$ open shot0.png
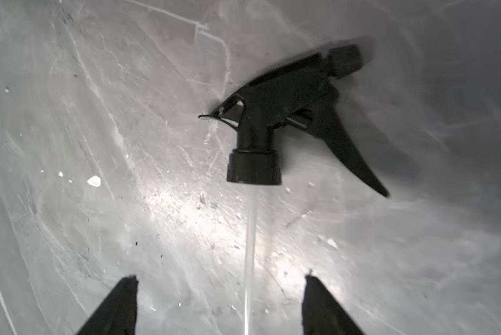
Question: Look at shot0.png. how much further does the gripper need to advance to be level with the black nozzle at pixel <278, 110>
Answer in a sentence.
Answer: The black nozzle at pixel <278, 110> is 82 millimetres ahead.

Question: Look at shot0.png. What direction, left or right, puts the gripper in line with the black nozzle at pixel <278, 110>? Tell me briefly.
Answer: From what I can see, right.

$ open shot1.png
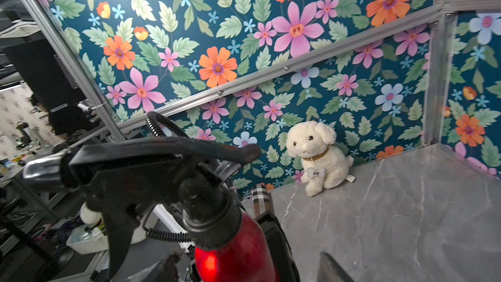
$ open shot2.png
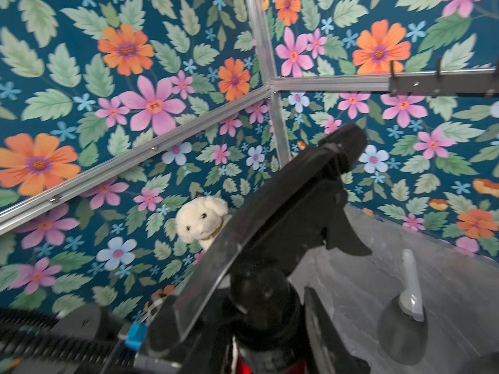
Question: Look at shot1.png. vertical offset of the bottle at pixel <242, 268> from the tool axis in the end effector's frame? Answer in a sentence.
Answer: You need 25 millimetres down.

